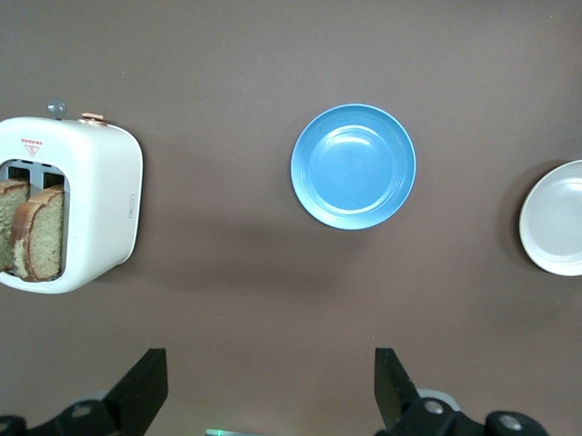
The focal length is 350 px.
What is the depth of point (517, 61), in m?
0.554
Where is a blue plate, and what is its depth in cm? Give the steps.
Position in the image: (355, 159)
Edge pixels: (353, 104), (353, 229)
Size in the image = 229 - 104 = 125 px
Real size: about 20.0 cm
Distance = focal length * real size / size in the image = 350 * 20.0 / 125 = 56.0 cm
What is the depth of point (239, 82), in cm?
55.9
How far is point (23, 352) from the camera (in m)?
0.653
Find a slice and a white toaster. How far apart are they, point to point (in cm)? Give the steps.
Slice: at (37, 222), depth: about 39.3 cm
White toaster: at (87, 154), depth: about 43.1 cm
Gap in the image plane: about 9.1 cm
Depth gap = 43.1 - 39.3 = 3.8 cm
Straight-line distance = sqrt(gap in the image plane^2 + depth gap^2) = sqrt(9.1^2 + 3.8^2) = 9.9 cm
